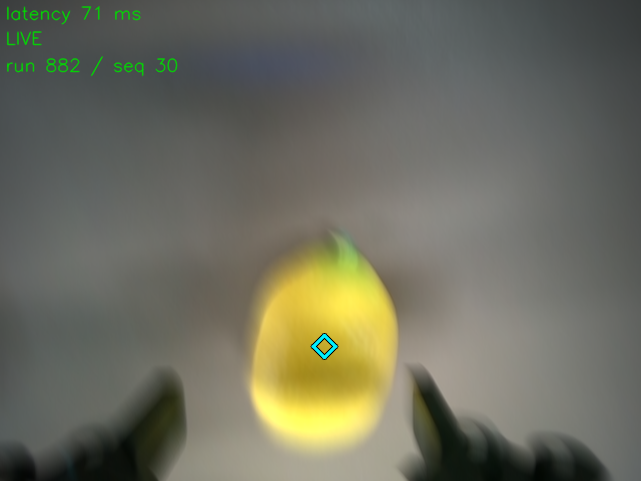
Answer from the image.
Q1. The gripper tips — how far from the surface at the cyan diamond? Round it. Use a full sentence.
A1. The distance from the fingertips to the surface at the cyan diamond is 0.03m.

